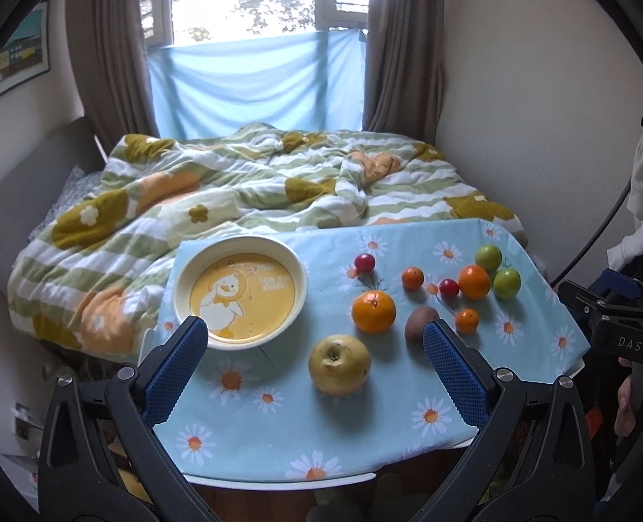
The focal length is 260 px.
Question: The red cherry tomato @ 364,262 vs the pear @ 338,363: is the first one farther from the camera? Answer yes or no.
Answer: yes

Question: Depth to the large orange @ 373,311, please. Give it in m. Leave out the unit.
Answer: 0.310

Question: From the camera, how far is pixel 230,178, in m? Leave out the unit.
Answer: 0.896

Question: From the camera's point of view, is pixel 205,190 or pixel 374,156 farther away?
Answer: pixel 374,156

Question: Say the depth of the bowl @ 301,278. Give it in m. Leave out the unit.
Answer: 0.358

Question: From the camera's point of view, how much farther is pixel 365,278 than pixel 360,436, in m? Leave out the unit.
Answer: 0.160

